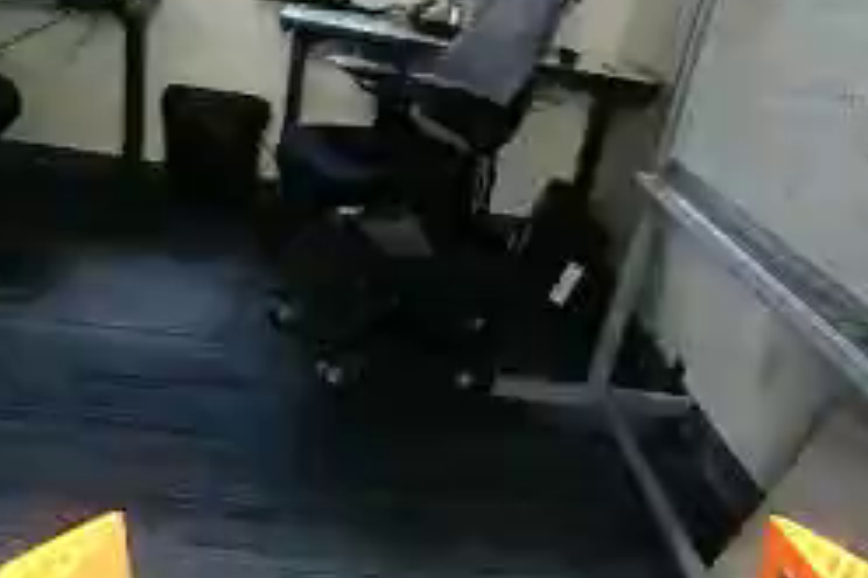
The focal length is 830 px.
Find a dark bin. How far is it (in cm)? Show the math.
Pixel: (218, 127)
Edge pixels: (202, 202), (217, 91)
Span in pixels = √((217 - 202)² + (202 - 91)²) = 112 px
Physical span ≈ 39.5 cm
Distance = focal length · physical span / span in pixels = 830 · 39.5 / 112 = 292.7 cm
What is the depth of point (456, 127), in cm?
205.5
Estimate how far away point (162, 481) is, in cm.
167.4
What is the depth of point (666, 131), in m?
1.848
